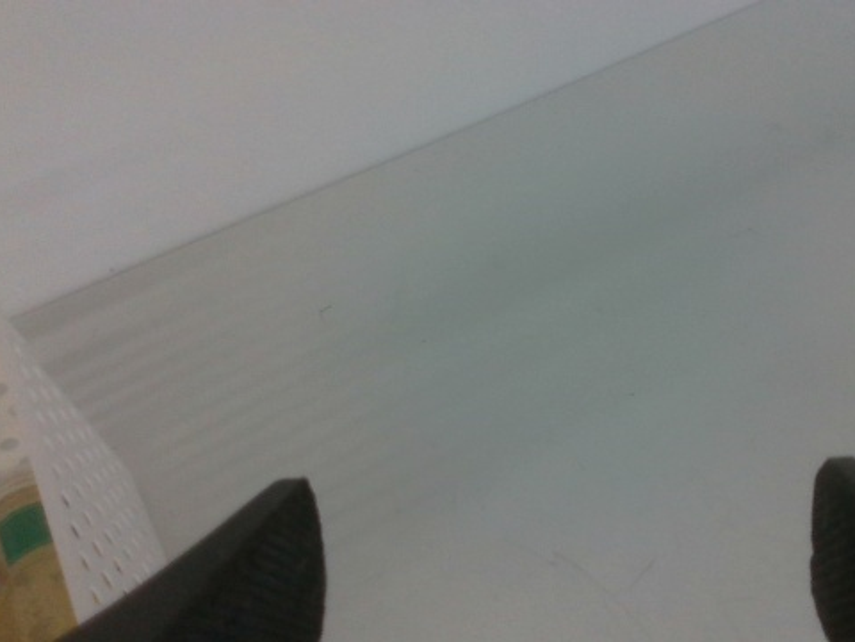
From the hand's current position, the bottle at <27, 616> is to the left.
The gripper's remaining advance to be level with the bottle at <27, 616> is 16.4 centimeters.
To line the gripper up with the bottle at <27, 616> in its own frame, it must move 15.8 centimeters down.
